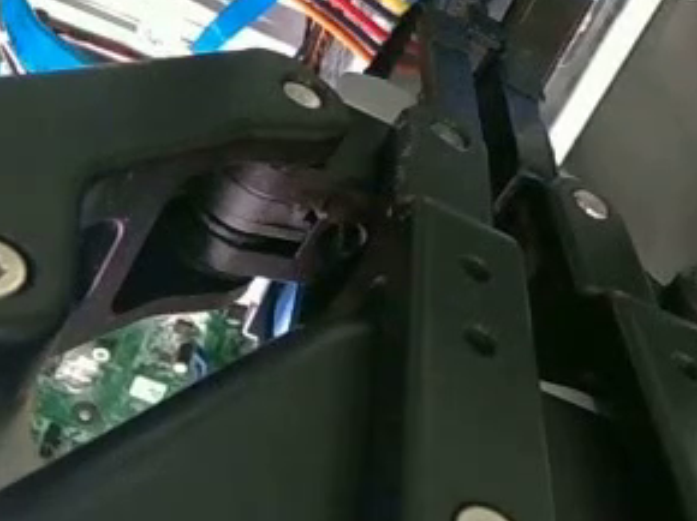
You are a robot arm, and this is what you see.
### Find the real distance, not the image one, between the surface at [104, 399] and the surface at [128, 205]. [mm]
332 mm

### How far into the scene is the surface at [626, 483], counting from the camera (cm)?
8.7 cm

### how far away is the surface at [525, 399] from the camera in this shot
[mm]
79 mm

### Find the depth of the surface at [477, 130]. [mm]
122 mm

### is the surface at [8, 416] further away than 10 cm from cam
no

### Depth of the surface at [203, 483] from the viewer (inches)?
2.7 in

